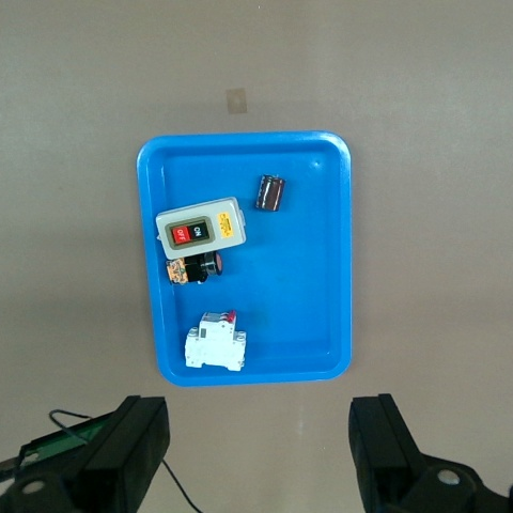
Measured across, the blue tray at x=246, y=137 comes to 26.3 cm.
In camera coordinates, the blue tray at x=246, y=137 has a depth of 50.1 cm.
